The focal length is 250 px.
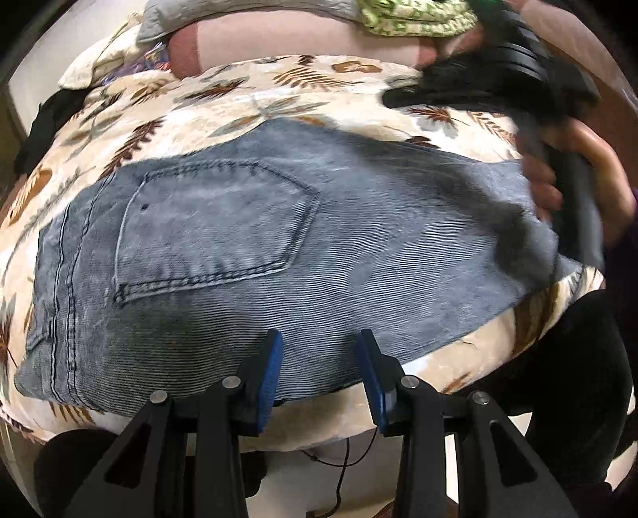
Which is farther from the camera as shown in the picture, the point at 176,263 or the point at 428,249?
the point at 428,249

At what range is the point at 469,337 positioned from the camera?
0.501 ft

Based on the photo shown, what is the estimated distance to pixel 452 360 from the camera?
15.0 cm

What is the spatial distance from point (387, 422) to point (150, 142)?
1.225 ft

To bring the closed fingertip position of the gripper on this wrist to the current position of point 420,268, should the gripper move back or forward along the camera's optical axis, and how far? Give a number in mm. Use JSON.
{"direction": "forward", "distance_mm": 26}

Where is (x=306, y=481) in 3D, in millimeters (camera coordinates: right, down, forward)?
(-25, 458, 395)

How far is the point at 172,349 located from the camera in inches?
4.18

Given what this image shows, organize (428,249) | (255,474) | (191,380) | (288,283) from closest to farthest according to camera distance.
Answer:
(191,380)
(288,283)
(428,249)
(255,474)

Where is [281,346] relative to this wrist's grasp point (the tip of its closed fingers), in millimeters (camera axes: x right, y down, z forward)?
(-17, -1, -20)

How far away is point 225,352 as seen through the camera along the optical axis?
115 millimetres

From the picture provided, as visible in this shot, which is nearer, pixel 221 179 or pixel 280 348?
pixel 280 348

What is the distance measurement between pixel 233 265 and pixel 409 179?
0.157 metres

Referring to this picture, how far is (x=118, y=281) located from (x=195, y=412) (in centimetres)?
8.8

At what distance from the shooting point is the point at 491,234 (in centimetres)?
17.4

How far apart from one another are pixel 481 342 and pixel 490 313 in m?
0.025

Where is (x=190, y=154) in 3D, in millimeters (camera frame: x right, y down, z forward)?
(-117, -110, 182)

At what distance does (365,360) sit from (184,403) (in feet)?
0.242

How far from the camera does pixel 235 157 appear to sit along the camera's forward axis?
18.7 cm

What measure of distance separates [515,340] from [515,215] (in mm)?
126

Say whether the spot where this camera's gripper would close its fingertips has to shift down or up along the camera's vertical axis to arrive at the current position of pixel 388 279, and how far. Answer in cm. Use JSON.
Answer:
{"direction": "up", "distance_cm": 3.1}

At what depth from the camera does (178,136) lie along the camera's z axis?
0.240m

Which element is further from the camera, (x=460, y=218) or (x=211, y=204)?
(x=460, y=218)

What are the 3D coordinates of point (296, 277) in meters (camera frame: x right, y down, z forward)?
(-0.012, 0.002, 0.142)

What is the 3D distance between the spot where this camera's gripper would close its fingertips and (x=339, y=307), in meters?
0.022

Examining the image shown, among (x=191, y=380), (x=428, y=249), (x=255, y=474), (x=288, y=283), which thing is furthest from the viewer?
(x=255, y=474)

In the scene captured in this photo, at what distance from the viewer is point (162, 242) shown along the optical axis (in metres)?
0.116

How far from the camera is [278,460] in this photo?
416mm
